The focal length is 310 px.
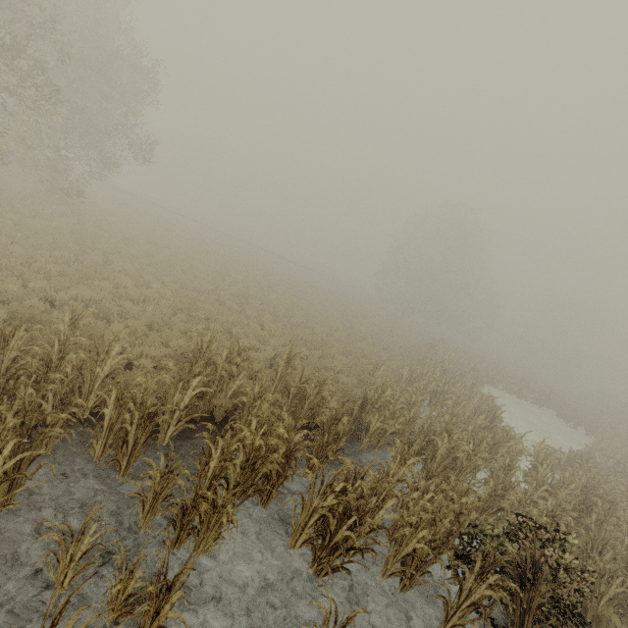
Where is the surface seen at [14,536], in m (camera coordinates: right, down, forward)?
(-3.90, 2.89, 4.09)

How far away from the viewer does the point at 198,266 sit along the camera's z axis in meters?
20.8

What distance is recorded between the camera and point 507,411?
84.3ft

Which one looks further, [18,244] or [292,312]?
[292,312]

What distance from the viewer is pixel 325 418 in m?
7.94

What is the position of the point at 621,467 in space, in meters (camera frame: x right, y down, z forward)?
(18.03, 9.00, 18.41)

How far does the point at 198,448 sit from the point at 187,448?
0.75ft

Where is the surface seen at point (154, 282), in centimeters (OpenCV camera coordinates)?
(-711, -142, 1400)

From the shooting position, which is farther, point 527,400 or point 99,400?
point 527,400

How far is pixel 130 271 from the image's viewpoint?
13938 mm

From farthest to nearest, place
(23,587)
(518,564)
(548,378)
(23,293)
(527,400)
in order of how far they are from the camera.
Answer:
(548,378)
(527,400)
(23,293)
(518,564)
(23,587)

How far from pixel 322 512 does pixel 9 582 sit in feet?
13.0

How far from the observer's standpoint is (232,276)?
73.9ft

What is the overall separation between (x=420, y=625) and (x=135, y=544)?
16.0 feet

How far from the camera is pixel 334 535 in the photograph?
16.8 feet

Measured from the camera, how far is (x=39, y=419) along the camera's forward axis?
159 inches

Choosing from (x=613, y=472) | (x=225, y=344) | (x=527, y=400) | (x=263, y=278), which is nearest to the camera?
(x=225, y=344)

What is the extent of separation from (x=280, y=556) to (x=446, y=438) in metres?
5.82

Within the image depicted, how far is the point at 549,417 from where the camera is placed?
30.2 m

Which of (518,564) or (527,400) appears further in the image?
(527,400)

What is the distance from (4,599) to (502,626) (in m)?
7.41
